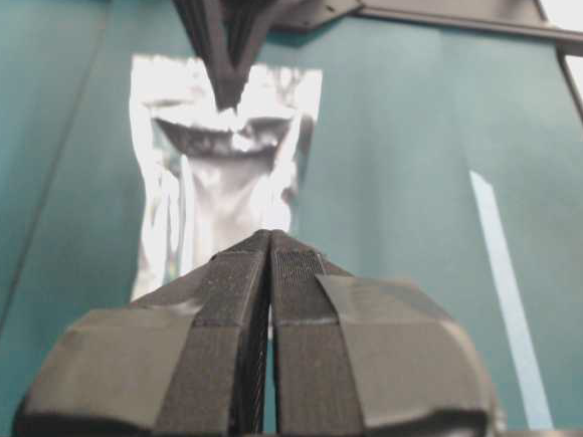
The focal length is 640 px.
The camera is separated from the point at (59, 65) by 51.1 centimetres.
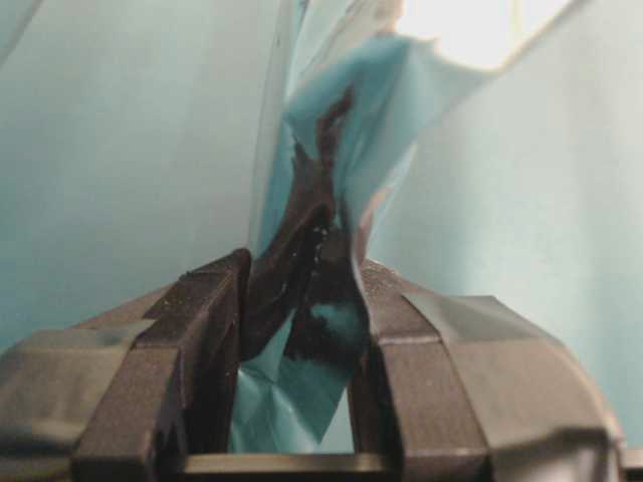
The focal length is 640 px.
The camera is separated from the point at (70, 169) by 15.0 centimetres.
